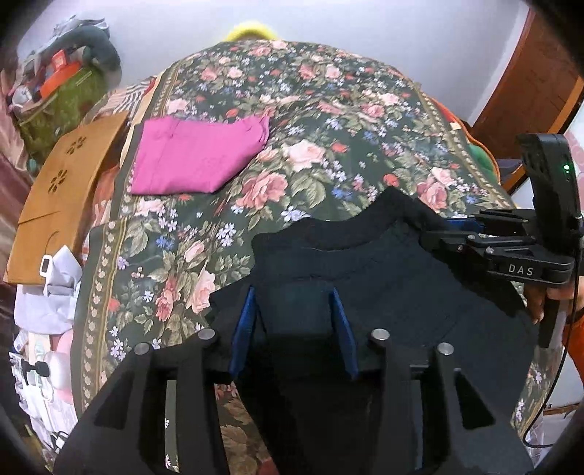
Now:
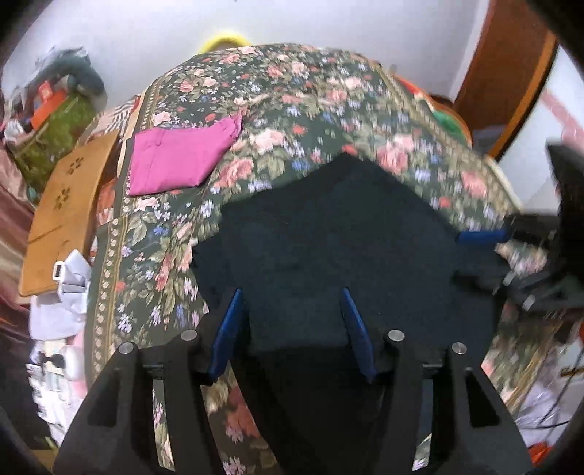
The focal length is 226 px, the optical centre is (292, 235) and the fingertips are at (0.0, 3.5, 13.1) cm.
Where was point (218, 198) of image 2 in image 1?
[241, 222]
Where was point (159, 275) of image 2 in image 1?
[161, 300]
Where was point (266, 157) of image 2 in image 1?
[303, 176]
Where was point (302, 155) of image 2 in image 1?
[343, 179]
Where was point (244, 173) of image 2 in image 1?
[276, 193]
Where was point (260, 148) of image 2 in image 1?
[295, 164]
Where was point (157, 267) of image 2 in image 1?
[158, 288]
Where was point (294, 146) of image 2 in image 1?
[334, 167]
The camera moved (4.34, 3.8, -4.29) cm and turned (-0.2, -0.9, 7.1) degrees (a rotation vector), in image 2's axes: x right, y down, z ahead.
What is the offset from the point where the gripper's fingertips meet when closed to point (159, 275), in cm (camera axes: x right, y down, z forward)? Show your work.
In image 1: (161, 300)
Lens distortion: too large to triangulate
Depth by eye: about 26.7 cm
Right of the camera: about -18.3 cm
Down from the camera: about 5.5 cm
From the fingertips = (right, down, depth) - fingertips = (-18.3, 5.5, 26.7) - (0.0, 3.5, 13.1) = (-18.3, 2.0, 13.6) cm
Between the fingers? no
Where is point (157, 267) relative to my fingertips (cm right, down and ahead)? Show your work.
In image 1: (158, 288)
Lens distortion: too large to triangulate
Depth by eye: about 28.3 cm
Right of the camera: about -19.7 cm
Down from the camera: about 4.6 cm
From the fingertips = (right, down, depth) - fingertips = (-19.7, 4.6, 28.3) - (0.0, 3.5, 13.1) = (-19.7, 1.1, 15.2) cm
Between the fingers? no
